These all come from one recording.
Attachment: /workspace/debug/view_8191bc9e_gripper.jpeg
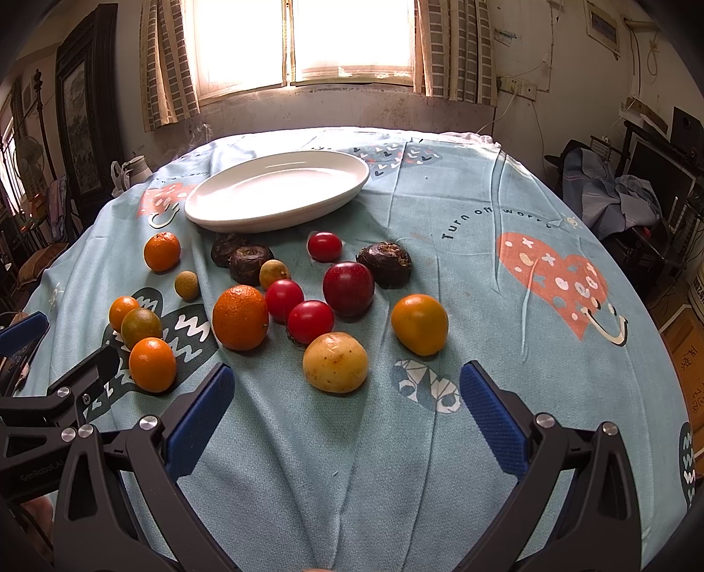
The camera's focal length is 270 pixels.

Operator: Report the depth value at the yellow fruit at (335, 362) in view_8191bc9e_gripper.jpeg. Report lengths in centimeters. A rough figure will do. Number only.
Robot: 14
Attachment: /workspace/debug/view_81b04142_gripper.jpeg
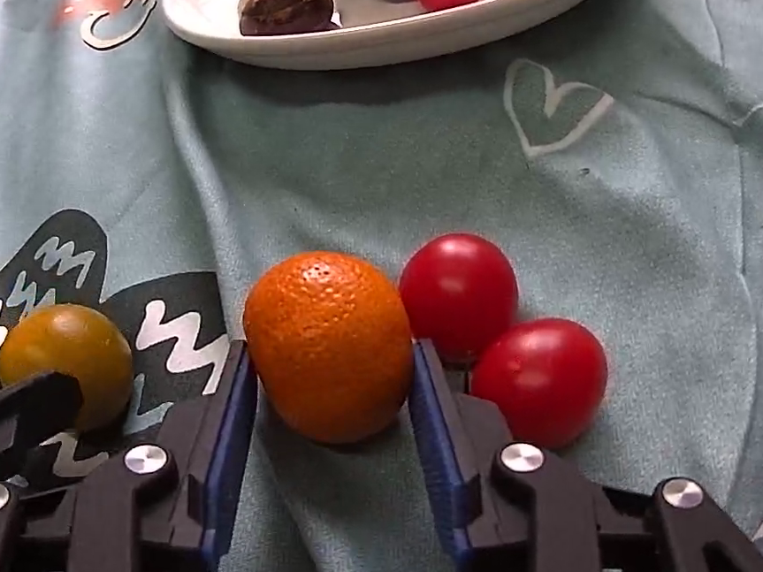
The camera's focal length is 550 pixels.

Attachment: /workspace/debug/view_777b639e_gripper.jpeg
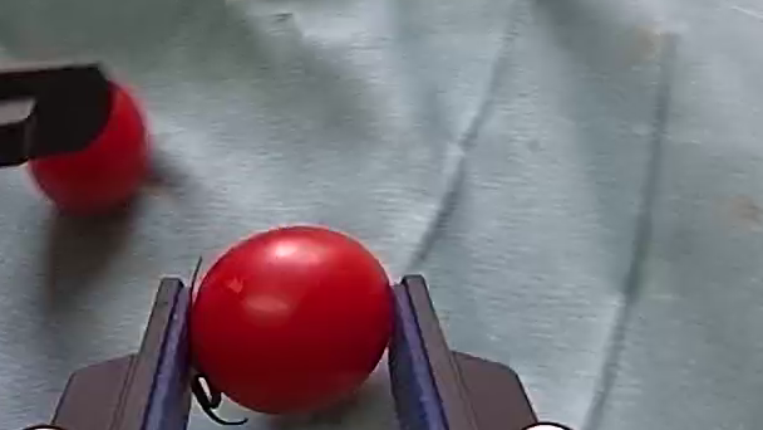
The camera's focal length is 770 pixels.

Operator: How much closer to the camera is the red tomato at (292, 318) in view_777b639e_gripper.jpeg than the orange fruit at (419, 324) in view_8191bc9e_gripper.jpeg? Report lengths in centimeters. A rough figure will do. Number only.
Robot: 6
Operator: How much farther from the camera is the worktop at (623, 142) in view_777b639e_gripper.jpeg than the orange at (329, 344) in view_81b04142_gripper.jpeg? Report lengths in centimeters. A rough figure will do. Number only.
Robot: 5
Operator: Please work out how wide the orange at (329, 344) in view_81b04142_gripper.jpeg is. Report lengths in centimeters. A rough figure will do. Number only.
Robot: 3
